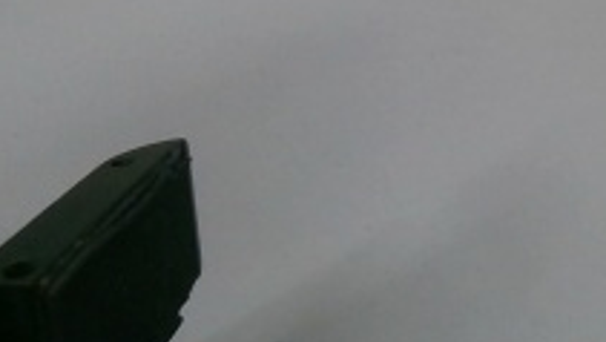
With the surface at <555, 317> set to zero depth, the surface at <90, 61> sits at 4.3 cm.
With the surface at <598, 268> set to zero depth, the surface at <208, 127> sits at 2.4 cm.
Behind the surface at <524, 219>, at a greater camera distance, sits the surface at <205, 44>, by 3.3 cm.
